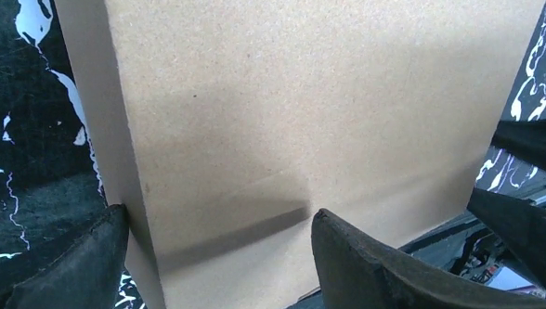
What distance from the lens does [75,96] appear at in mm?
144

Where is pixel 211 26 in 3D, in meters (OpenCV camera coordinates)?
(-0.016, -0.032, 0.100)

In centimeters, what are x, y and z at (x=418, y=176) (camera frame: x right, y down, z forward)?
(6.7, 1.1, 19.5)

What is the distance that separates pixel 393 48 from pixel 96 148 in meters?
0.112

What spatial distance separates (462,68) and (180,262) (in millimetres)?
137

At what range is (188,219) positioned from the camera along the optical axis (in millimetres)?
124

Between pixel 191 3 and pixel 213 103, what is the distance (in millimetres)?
27

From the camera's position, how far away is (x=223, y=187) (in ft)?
0.416

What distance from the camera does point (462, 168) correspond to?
0.217m

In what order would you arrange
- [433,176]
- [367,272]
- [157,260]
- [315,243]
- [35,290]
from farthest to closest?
[433,176]
[315,243]
[157,260]
[367,272]
[35,290]

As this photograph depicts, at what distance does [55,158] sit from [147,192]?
64mm

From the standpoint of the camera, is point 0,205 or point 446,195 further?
point 446,195

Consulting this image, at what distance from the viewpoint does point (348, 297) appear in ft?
0.357

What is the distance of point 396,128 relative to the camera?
6.60 inches

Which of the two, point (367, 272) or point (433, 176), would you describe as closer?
point (367, 272)

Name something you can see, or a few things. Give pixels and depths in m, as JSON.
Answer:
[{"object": "box", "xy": [304, 80], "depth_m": 0.126}]

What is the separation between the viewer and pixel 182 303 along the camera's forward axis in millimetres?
141

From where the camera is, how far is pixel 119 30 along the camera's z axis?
0.285 feet
